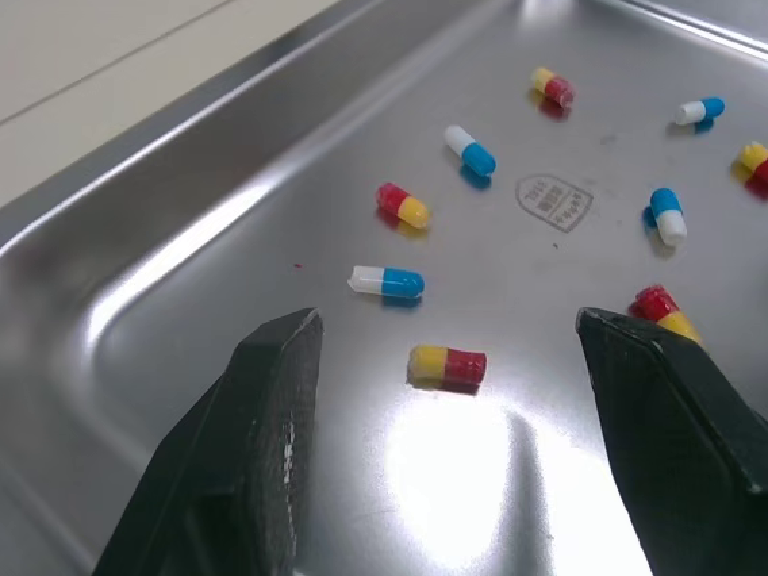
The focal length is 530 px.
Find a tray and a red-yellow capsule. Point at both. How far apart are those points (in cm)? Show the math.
Tray: pixel (311, 154), depth ≈ 17.3 cm
Red-yellow capsule: pixel (448, 365), depth ≈ 12.7 cm
Gap in the image plane ≈ 7.4 cm
Depth gap = 17.3 - 12.7 = 4.6 cm
Total distance = sqrt(gap in the image plane^2 + depth gap^2) = sqrt(7.4^2 + 4.6^2) = 8.7 cm
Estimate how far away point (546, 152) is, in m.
0.18
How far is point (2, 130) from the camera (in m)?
0.18
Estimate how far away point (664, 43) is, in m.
0.22
